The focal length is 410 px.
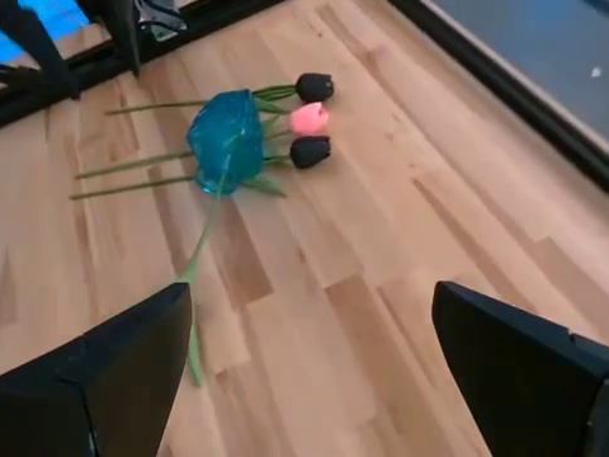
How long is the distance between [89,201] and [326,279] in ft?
1.05

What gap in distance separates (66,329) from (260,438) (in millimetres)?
236

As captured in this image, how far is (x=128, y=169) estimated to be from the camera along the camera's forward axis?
1.711 feet

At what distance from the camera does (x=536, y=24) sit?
1800mm

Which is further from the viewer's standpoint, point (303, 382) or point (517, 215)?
point (517, 215)

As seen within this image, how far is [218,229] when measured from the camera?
1.483 ft

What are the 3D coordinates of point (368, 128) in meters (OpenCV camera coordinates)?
(0.075, -0.117, 0.492)

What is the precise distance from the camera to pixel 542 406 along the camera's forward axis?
7.1 cm

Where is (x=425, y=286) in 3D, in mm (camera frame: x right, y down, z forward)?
(110, 53, 385)

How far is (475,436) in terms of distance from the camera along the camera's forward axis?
319mm

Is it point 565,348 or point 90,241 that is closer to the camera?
point 565,348

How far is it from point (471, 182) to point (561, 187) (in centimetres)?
8.1

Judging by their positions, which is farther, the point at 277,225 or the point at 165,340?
the point at 277,225

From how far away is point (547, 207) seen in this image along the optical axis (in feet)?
1.33

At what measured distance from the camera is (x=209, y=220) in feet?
1.51

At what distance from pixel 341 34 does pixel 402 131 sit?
0.21 metres

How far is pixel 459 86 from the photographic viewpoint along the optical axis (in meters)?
0.50

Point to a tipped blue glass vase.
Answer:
(223, 137)
